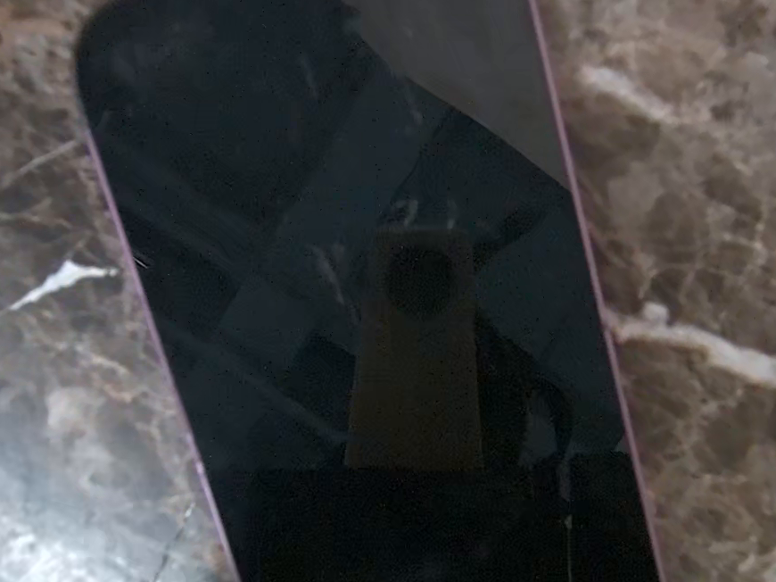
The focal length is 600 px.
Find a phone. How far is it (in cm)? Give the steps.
Position in the image: (318, 94)
Edges: (197, 454), (604, 332)
Size in pixels = sqrt((604 - 197)^2 + (454 - 332)^2) = 425 px
Actual size: about 6.9 cm
Depth = focal length * actual size / size in pixels = 600 * 6.9 / 425 = 9.7 cm
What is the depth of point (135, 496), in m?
0.108
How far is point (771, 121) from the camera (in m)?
0.102
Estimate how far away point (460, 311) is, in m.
0.098
